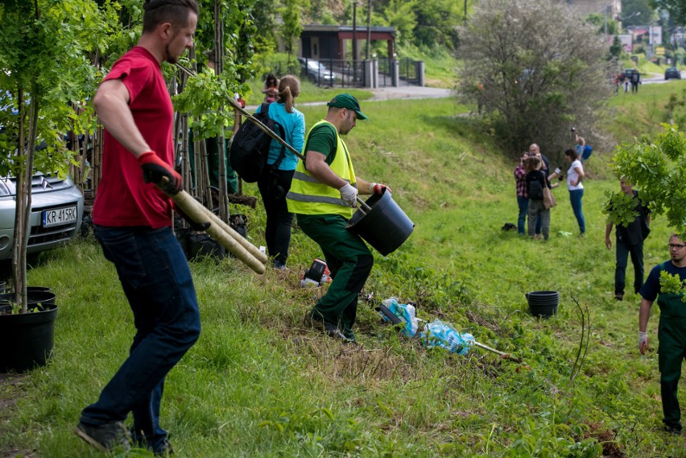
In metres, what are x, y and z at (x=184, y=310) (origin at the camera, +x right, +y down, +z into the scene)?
(-0.71, 0.36, 3.66)

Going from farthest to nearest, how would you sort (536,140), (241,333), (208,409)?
(536,140) > (241,333) > (208,409)

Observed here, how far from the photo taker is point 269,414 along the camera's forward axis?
4586 mm

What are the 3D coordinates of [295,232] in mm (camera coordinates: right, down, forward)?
(-635, 48, 10883)

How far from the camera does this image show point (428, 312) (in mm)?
8820

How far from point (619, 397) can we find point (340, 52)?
49.5 m

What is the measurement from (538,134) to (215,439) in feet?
87.7

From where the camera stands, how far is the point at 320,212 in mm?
6445

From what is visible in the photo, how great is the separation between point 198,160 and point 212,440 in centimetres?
521

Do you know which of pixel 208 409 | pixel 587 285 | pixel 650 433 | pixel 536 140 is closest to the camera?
pixel 208 409

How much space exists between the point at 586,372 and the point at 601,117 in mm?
23297

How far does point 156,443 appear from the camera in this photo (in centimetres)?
393

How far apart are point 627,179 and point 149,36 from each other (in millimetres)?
4710

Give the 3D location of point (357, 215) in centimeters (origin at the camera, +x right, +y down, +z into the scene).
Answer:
(12, -11, 651)

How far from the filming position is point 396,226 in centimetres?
642

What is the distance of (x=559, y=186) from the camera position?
24812 millimetres

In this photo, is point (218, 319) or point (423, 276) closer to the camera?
point (218, 319)

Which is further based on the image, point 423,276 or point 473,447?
point 423,276

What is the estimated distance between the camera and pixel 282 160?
329 inches

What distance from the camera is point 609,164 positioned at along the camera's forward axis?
7.01 metres

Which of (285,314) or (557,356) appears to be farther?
(557,356)

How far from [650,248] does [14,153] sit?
13.4m

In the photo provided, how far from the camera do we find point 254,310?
6672mm
